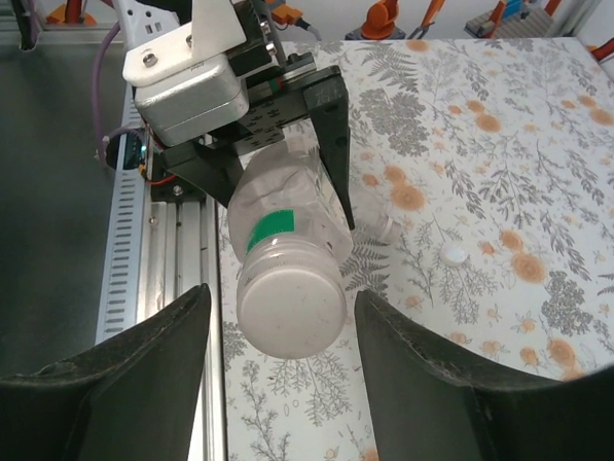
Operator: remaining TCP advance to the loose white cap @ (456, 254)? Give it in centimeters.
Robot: Still 22.9 cm.
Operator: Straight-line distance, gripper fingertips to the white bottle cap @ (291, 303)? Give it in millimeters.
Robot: Around 9 mm, I'd say.
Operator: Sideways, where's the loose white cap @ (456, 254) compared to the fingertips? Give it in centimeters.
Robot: 20.7 cm to the right, more or less.
